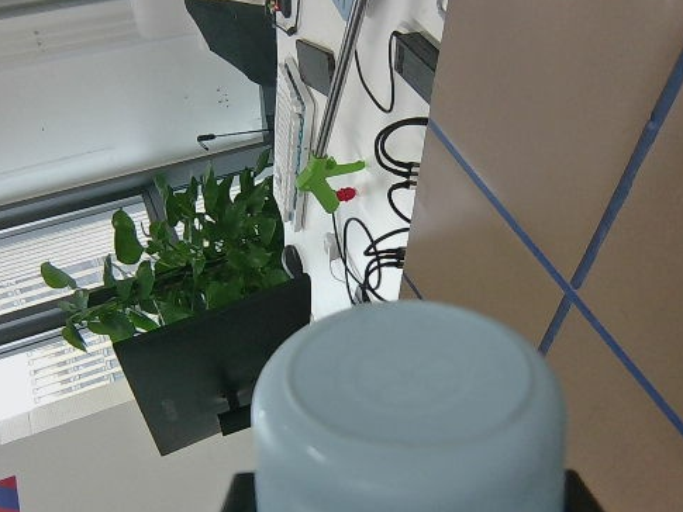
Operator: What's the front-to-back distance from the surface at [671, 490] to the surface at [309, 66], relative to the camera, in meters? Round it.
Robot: My estimate is 0.66 m.
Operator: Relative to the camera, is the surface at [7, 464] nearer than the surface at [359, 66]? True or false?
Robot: false
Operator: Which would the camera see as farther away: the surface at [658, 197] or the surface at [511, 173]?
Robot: It's the surface at [511, 173].
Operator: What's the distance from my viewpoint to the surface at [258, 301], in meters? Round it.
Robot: Estimated at 1.03 m.
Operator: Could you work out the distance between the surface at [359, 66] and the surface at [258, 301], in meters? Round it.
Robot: ~0.39 m
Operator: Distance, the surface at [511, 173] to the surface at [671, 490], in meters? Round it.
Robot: 0.28 m or so.
